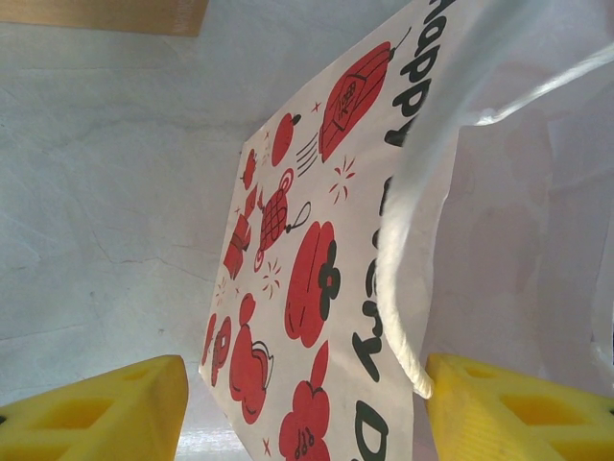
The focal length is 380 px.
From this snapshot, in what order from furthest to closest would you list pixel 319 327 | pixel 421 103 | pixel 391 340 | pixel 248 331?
pixel 248 331 → pixel 319 327 → pixel 421 103 → pixel 391 340

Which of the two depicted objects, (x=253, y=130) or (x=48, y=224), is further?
(x=253, y=130)

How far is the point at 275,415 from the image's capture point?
0.527 ft

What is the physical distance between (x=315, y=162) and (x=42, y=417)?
15.0 cm

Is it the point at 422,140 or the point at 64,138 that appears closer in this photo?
the point at 422,140

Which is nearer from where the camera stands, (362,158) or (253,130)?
(362,158)

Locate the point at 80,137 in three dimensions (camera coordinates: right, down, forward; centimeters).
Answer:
(-17.6, -7.5, 29.7)

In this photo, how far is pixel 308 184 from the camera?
18.9cm

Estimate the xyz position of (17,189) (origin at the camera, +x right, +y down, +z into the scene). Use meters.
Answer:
(-0.211, -0.031, 0.277)

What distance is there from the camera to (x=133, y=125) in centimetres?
31.5

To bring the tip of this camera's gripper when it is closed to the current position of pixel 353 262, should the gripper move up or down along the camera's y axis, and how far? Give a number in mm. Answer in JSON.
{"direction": "up", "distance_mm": 24}

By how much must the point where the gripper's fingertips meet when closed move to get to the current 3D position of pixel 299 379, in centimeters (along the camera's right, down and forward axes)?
(-0.1, 2.4, 5.7)

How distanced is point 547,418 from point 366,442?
53mm

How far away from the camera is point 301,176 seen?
0.658ft

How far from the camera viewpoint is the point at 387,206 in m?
0.115

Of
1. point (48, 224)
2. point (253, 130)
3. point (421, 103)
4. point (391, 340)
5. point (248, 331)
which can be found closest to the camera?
point (391, 340)

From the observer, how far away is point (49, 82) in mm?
291

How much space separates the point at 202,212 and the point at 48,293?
0.432 feet

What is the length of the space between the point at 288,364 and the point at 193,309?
0.184m

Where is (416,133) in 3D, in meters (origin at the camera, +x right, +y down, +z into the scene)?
(0.034, -0.029, 0.112)

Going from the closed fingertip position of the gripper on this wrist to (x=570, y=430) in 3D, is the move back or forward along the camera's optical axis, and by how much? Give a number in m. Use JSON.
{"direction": "back", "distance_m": 0.035}

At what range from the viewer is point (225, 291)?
0.279 meters

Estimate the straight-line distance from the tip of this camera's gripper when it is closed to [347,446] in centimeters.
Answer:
3.9

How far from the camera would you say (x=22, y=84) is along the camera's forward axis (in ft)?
0.930

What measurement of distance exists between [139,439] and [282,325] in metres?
0.109

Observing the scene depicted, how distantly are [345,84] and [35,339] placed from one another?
27.9 cm

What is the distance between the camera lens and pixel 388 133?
5.32 inches
